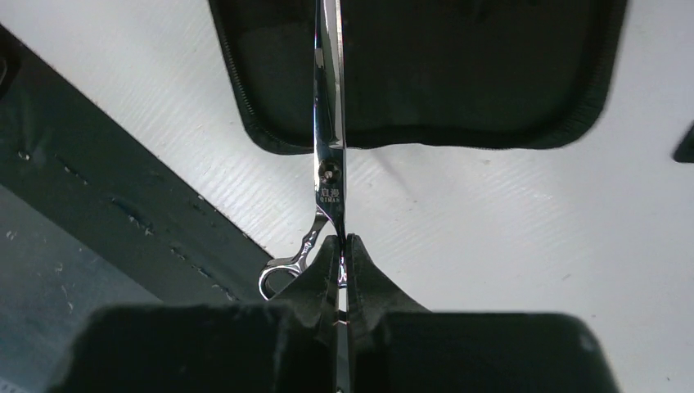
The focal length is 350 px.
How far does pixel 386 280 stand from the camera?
0.306 feet

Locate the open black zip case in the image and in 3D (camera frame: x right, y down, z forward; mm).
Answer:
(458, 74), at (61, -68, 194)

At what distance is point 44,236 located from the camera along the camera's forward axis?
315 millimetres

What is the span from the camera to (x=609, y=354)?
0.302 m

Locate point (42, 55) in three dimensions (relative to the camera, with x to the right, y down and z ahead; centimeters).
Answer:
(-19.8, -9.2, 22.8)

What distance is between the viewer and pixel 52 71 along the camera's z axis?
0.764ft

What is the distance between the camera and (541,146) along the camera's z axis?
0.701 ft

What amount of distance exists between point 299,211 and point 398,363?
24.0 centimetres

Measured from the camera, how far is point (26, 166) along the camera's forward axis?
10.89 inches

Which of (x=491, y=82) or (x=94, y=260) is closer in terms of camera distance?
(x=491, y=82)

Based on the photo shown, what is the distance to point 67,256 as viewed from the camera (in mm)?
325

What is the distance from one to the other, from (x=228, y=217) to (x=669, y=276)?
1.083 ft

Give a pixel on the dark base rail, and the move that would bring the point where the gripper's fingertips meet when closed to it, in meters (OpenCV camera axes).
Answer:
(90,205), offset (-0.211, -0.012, 0.140)

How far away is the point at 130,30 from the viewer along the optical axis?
0.698ft

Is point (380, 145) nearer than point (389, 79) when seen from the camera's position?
No

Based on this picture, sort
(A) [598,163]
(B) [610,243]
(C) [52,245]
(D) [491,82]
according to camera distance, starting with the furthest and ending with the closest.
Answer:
1. (C) [52,245]
2. (B) [610,243]
3. (A) [598,163]
4. (D) [491,82]

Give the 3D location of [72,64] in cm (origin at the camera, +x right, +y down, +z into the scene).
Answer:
(-17.9, -8.7, 22.8)

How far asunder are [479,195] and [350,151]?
9.2 cm

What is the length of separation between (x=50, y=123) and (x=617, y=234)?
0.409 meters
